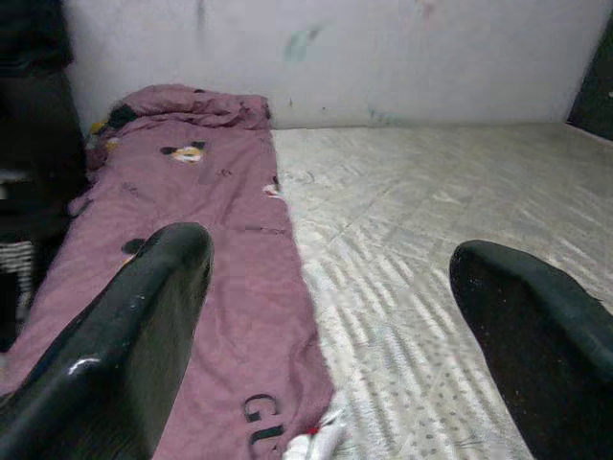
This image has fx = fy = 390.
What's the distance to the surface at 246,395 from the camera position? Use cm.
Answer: Maybe 45.7 centimetres.
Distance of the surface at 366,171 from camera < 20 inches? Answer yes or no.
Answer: No.
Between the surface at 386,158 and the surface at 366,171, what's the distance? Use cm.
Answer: About 12.2 centimetres, straight-line.
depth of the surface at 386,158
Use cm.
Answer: Roughly 114.4 centimetres from the viewpoint.
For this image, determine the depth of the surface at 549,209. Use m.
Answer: 0.925 metres from the camera.
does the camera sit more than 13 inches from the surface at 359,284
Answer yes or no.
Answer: Yes.
